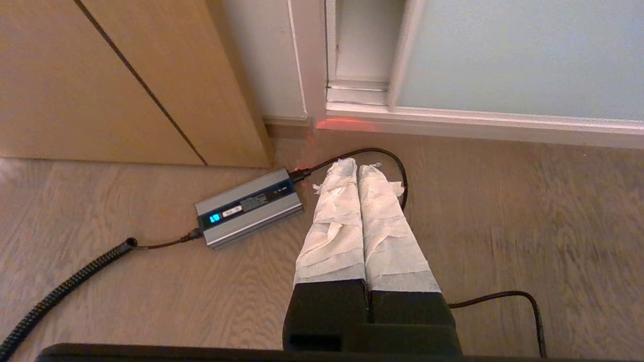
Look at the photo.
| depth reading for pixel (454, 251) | 727 millimetres. |
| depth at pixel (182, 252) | 755 millimetres. |
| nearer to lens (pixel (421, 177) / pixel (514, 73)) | Pixel (514, 73). |
